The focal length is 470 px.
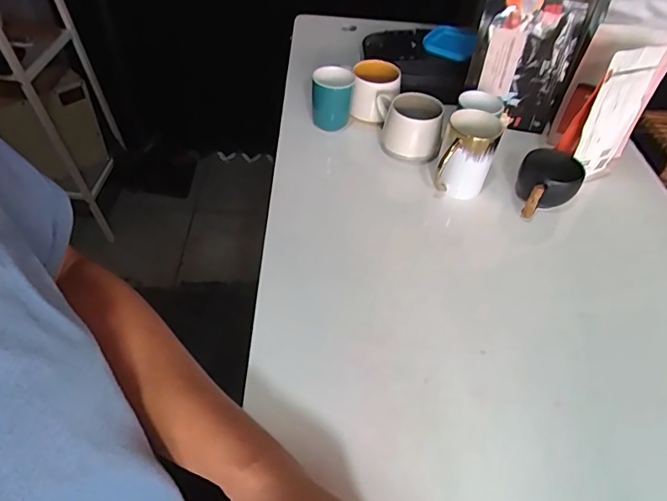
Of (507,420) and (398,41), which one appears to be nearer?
(507,420)

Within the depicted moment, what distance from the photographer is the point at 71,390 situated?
0.651ft

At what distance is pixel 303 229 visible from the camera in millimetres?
770

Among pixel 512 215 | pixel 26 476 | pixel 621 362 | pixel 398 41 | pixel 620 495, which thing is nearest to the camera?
pixel 26 476

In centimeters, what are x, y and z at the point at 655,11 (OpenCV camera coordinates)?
(43.6, -32.3, 64.1)

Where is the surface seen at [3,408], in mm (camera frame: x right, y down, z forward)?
(-115, 55, 165)

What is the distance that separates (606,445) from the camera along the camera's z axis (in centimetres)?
44.7

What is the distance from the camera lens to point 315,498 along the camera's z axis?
0.878ft

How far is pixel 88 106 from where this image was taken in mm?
1605

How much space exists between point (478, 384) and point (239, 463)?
0.943 ft

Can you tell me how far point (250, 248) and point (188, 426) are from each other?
152.5cm

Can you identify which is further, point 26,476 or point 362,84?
point 362,84

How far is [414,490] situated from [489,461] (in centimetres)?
7.8

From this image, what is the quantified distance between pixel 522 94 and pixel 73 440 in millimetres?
781

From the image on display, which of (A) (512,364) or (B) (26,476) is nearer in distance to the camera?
(B) (26,476)

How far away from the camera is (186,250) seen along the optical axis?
187.3 cm

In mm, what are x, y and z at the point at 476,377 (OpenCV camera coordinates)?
(147, 130, 486)

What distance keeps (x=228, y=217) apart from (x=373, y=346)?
1483 mm

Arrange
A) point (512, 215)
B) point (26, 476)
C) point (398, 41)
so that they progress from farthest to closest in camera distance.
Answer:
1. point (398, 41)
2. point (512, 215)
3. point (26, 476)

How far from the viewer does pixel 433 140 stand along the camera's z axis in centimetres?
73.1

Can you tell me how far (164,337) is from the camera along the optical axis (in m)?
0.340

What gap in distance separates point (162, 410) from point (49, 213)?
15.0cm

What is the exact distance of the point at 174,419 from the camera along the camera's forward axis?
29.7 cm
